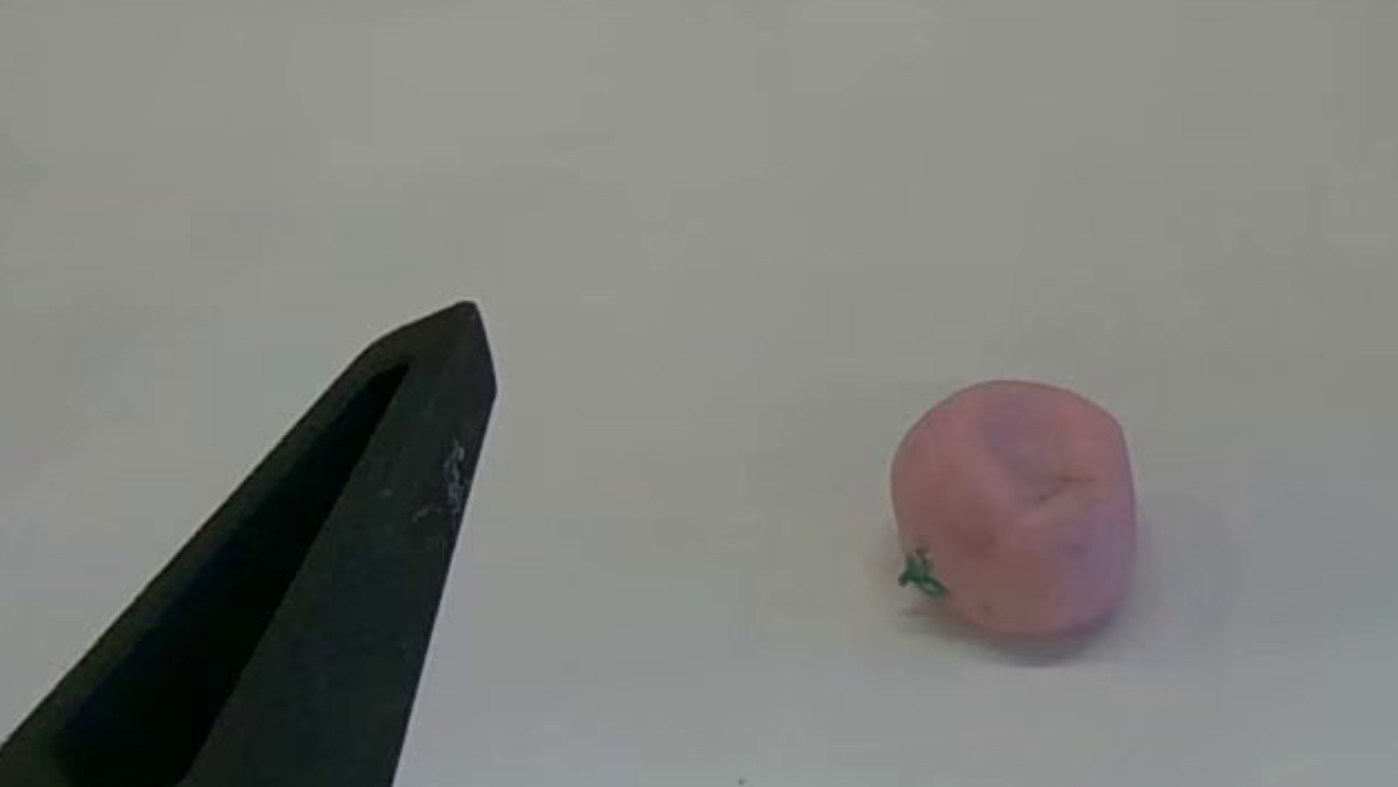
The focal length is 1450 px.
* **the peach - width:** 6.5 cm
* **the peach camera depth:** 37.5 cm
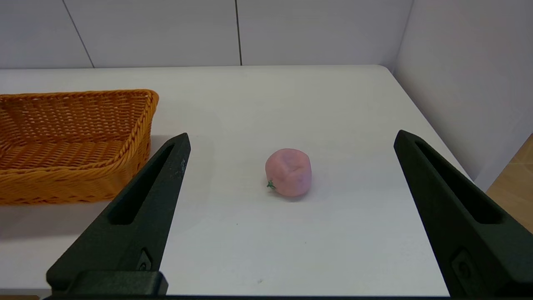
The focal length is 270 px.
* **the basket camera depth:** 49.8 cm
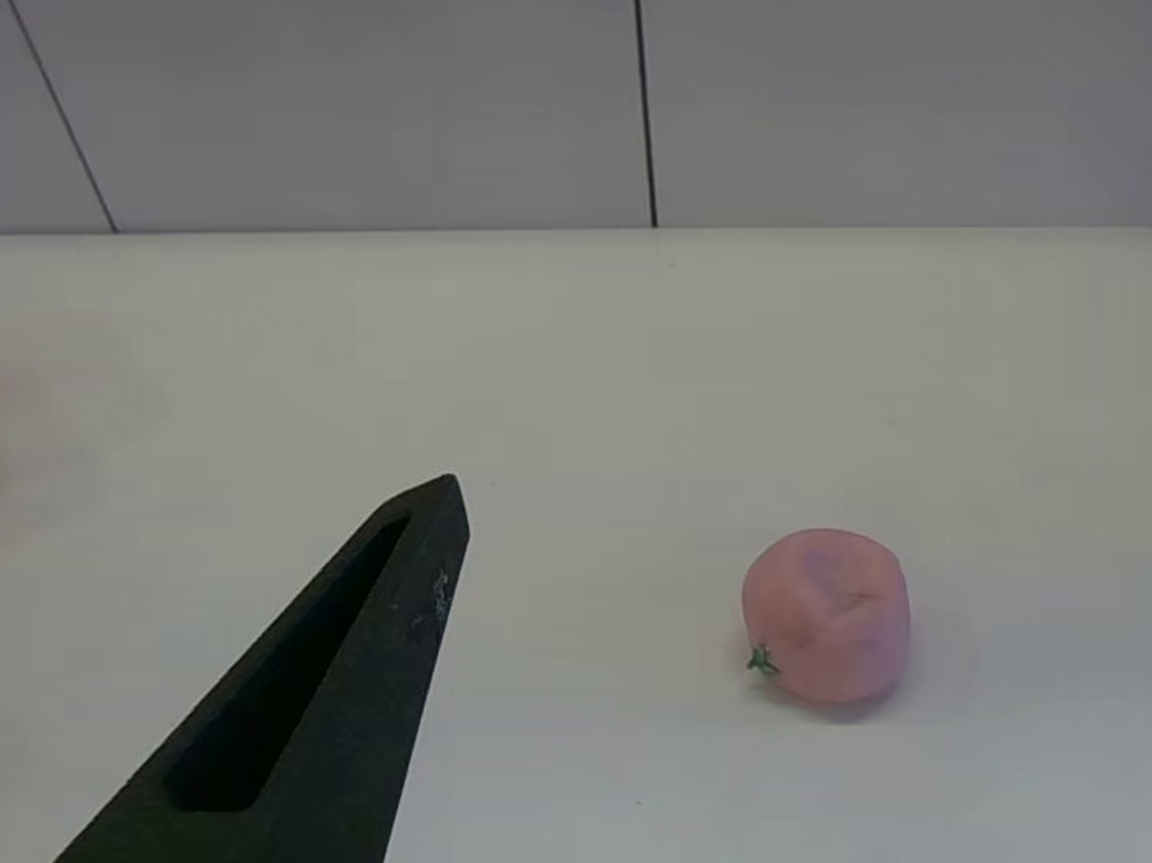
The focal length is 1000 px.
* **the peach camera depth:** 37.5 cm
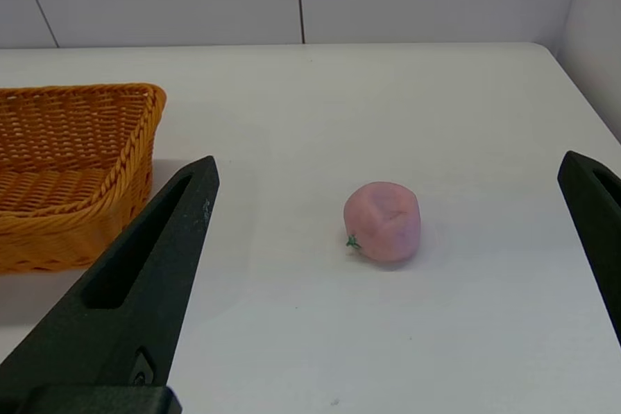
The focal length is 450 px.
* **the peach camera depth:** 37.2 cm
